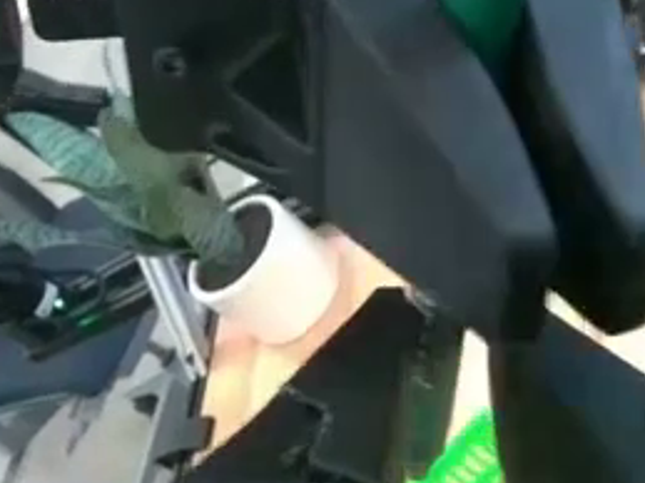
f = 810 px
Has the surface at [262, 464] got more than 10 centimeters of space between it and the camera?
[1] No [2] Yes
1

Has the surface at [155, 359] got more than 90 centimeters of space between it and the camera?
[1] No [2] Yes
2

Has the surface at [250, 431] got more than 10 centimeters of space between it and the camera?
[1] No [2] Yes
1

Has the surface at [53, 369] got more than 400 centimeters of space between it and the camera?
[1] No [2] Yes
1

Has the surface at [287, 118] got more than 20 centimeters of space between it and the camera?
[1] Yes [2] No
2

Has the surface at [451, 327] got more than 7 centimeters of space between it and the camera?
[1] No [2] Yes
2

